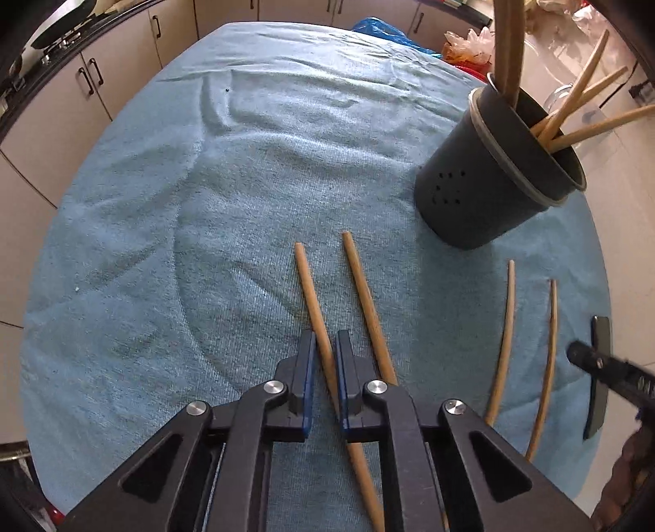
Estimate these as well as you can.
measured depth of pixel 334,138:
6.8 inches
depth reading for pixel 410,257:
6.0 inches
pixel 229,400 camera depth:
4.4 inches
farther item, pixel 386,427 vs pixel 525,217:
Pixel 525,217
